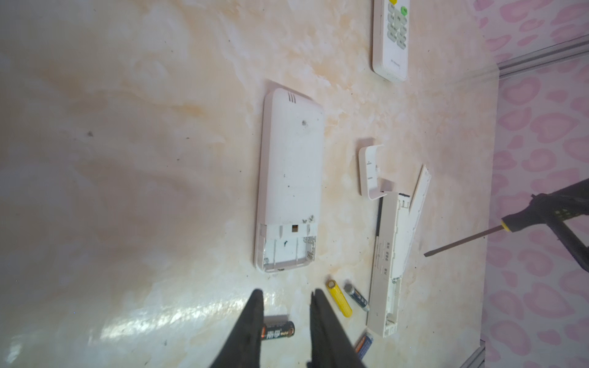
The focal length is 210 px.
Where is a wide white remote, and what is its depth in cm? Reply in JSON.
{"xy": [290, 178], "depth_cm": 15.1}
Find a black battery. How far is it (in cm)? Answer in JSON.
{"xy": [278, 331], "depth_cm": 16.0}
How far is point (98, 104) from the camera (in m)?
0.104
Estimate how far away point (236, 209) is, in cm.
14.7
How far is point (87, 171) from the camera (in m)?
0.103
